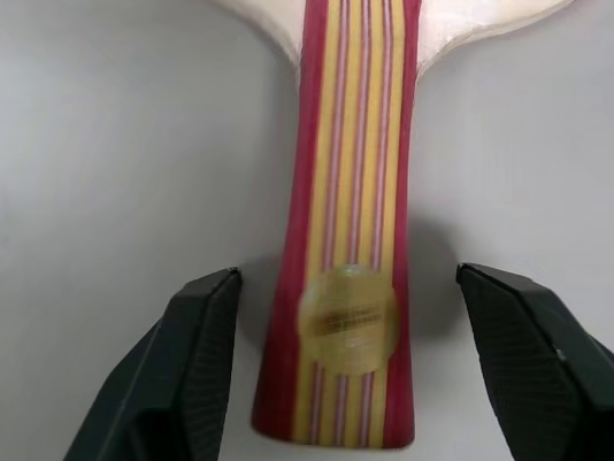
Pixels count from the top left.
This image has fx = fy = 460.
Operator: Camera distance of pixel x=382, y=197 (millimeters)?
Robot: 92
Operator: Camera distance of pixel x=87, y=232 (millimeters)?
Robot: 106
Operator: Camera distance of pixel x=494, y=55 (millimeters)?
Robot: 115
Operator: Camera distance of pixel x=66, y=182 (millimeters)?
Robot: 107
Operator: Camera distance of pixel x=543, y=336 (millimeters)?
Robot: 68
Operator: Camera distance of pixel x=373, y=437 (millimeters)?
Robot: 87
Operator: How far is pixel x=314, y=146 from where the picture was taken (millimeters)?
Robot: 93
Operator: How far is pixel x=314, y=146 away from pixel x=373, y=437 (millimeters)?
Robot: 59
